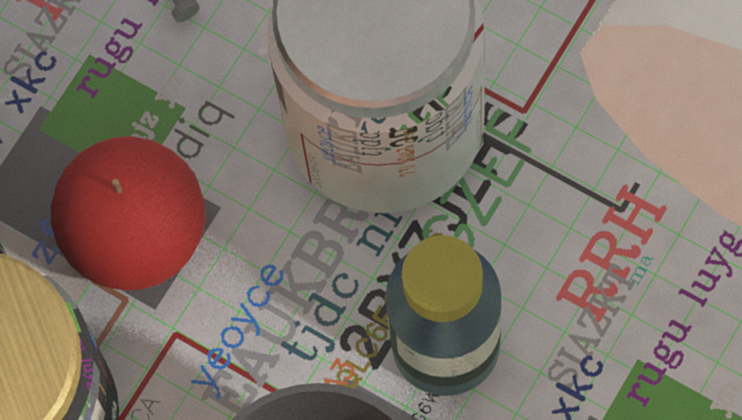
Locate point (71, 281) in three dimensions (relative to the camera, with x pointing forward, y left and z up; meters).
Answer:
(1.087, 0.123, -0.029)

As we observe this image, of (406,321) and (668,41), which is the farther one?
(406,321)

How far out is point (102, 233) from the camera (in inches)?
40.83

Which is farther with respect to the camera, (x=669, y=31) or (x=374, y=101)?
(x=374, y=101)

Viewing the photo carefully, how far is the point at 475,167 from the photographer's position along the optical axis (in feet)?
3.596

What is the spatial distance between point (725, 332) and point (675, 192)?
63 mm

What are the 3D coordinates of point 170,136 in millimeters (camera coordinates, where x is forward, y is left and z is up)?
(1106, 84, 31)

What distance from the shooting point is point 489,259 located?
42.64 inches

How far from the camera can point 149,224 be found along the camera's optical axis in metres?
1.037

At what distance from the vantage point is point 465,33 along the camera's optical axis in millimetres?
985

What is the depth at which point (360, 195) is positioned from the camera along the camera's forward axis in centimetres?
106.7

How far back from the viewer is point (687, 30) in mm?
555

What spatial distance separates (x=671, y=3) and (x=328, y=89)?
1.397 feet

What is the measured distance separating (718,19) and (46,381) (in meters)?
0.471

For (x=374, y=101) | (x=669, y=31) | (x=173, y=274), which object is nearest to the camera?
(x=669, y=31)

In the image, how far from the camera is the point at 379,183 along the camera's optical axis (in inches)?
41.32

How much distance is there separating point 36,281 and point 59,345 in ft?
0.087

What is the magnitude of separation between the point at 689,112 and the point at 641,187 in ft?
1.635

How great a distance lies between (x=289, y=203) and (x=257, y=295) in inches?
1.64

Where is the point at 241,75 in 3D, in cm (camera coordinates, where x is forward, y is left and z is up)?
(111.3, 5.4, 5.7)

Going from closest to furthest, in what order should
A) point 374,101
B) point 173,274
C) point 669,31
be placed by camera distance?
point 669,31 < point 374,101 < point 173,274

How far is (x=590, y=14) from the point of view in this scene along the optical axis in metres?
1.116
